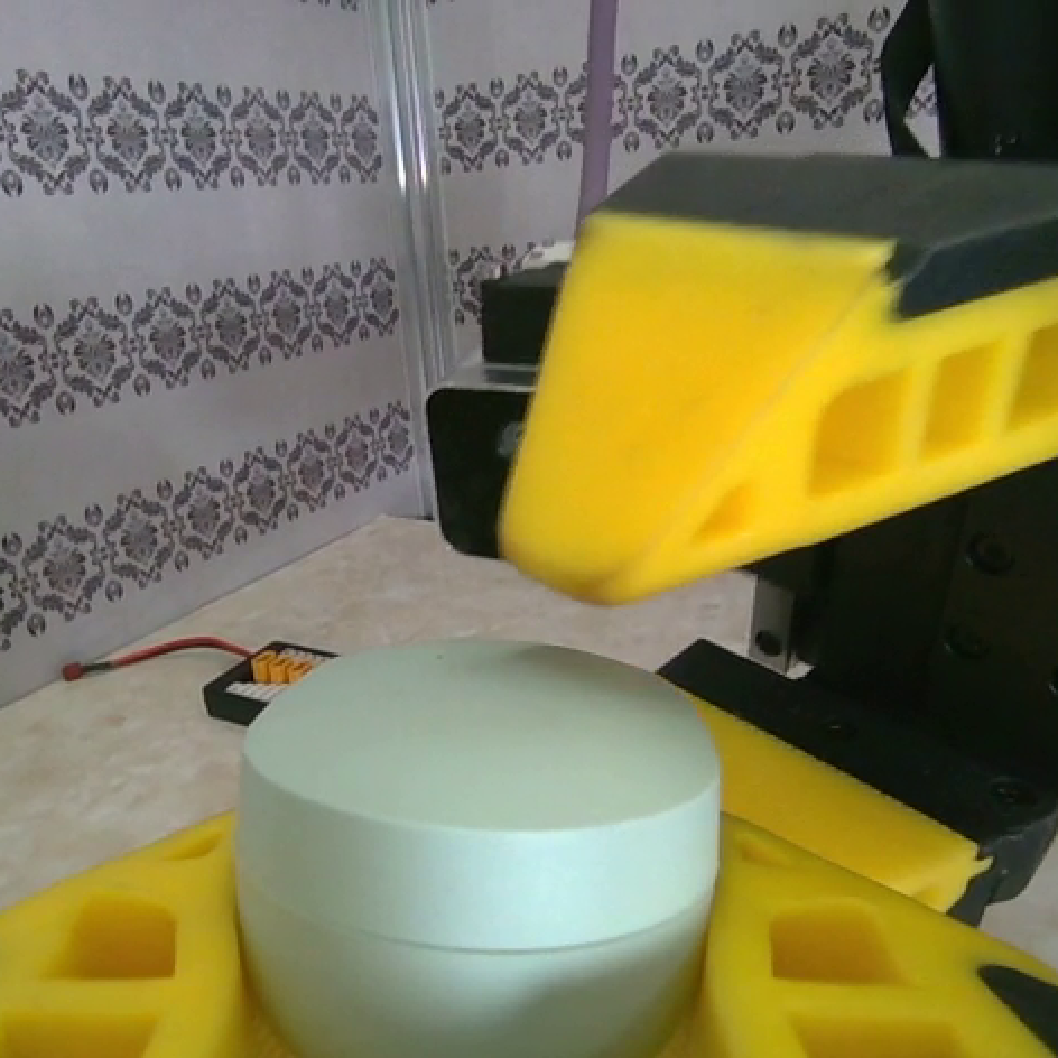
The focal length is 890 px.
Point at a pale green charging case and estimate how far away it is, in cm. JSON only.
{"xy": [478, 875], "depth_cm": 5.5}
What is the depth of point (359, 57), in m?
0.748
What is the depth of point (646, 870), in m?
0.059
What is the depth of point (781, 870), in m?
0.072
